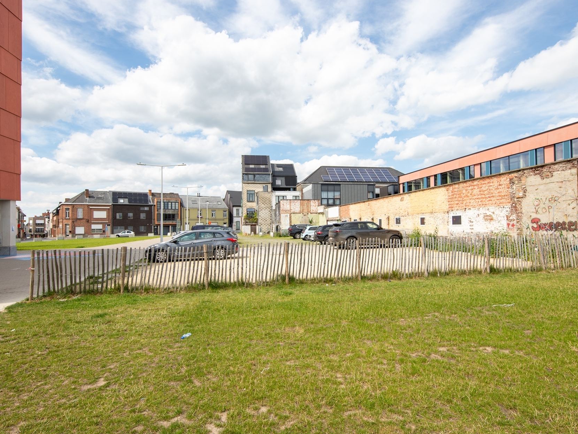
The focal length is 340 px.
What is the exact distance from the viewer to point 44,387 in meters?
3.88

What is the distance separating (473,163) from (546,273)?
29.0 m

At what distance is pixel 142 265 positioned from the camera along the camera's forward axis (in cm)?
958

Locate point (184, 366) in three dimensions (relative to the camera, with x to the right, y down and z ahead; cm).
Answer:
(-136, 195, 435)

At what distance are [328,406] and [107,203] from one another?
85.1m

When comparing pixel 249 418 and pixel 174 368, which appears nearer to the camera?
pixel 249 418

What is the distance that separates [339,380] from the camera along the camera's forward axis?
3.87m

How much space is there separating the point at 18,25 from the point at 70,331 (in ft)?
90.4

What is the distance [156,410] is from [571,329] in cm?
620

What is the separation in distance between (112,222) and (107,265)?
77.4m

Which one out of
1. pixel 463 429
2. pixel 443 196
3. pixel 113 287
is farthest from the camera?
pixel 443 196

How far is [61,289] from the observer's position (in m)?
9.07

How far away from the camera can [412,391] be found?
356 centimetres

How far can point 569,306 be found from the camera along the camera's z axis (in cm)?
675

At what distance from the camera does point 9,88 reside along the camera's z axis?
2243 centimetres

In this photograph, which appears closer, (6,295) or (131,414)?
(131,414)

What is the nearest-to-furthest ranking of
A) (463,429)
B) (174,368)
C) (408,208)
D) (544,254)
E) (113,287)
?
(463,429) < (174,368) < (113,287) < (544,254) < (408,208)

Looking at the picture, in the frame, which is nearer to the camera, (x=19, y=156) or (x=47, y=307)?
(x=47, y=307)

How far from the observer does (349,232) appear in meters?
22.4

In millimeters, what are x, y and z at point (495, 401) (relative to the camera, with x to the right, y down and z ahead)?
(2088, 1868, 3342)

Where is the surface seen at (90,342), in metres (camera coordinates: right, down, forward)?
(-3.19, 2.01, 5.39)

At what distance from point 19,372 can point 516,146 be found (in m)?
37.1

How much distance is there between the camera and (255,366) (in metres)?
4.31
